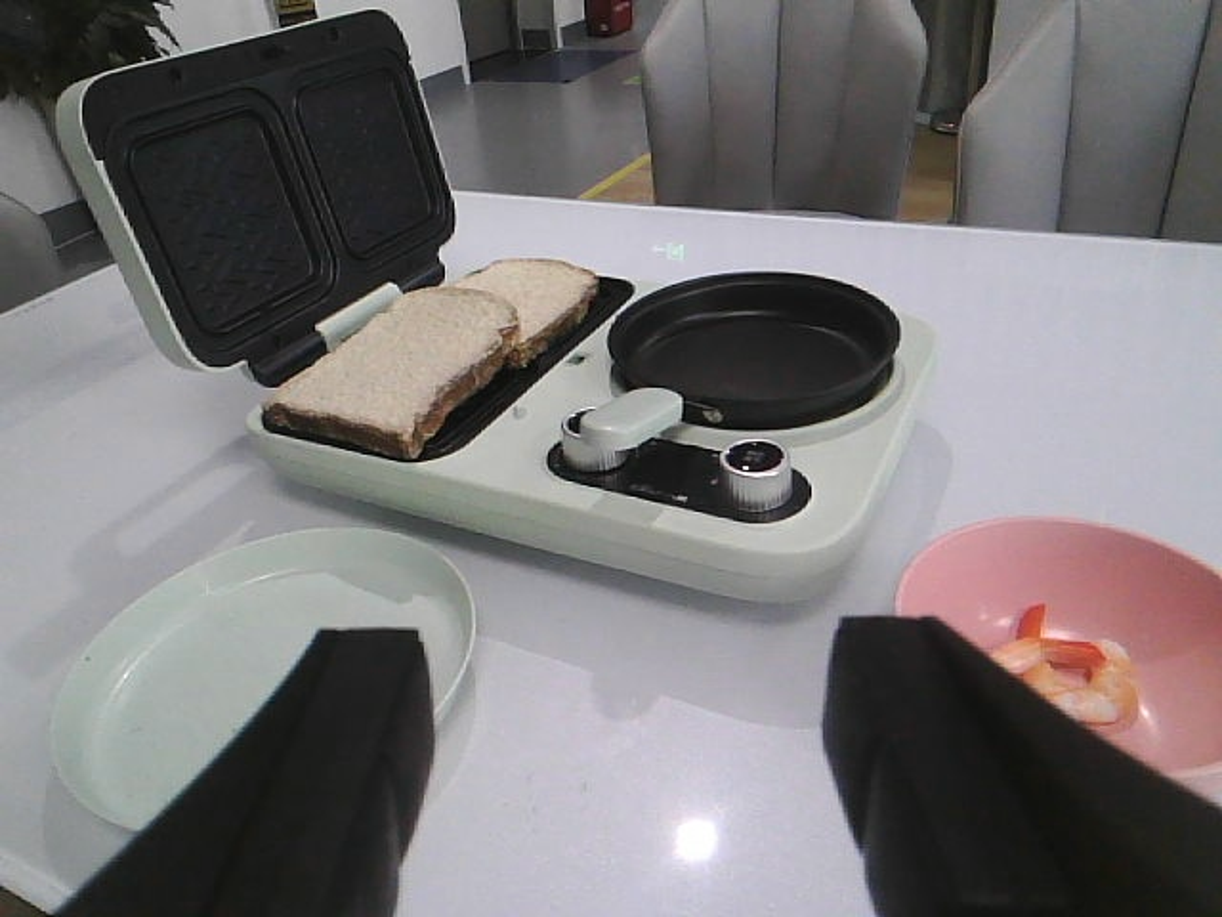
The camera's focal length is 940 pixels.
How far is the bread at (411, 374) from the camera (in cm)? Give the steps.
Physical span ≈ 13.3 cm
Edge pixels: (325, 438), (506, 304)
Span in pixels = √((506 - 325)² + (438 - 304)²) = 225 px
Depth = focal length × physical span / span in pixels = 940 × 13.3 / 225 = 55.6 cm
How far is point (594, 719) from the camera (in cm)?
40.5
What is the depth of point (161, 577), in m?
0.52
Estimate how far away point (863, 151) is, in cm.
165.2
